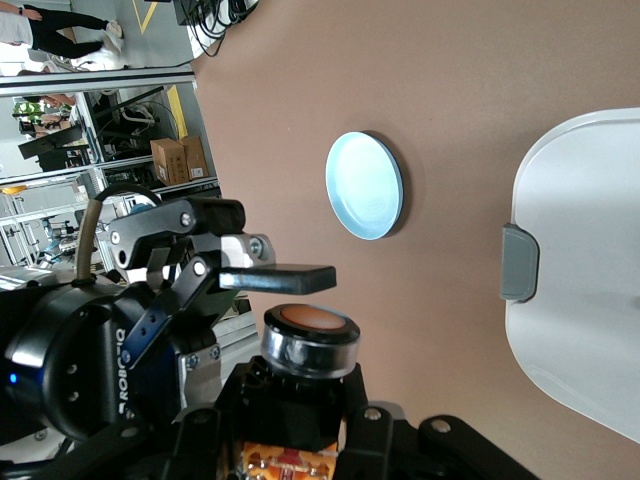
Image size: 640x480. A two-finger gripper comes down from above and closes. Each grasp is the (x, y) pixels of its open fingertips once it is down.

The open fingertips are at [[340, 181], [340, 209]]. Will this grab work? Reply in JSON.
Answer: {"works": false, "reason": "too_narrow"}

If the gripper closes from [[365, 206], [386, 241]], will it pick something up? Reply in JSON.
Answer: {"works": true}

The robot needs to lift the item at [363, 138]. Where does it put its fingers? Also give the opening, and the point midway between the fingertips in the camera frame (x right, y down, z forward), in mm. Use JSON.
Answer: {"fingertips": [[370, 194], [409, 197]], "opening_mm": 86, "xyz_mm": [108, -74, 628]}

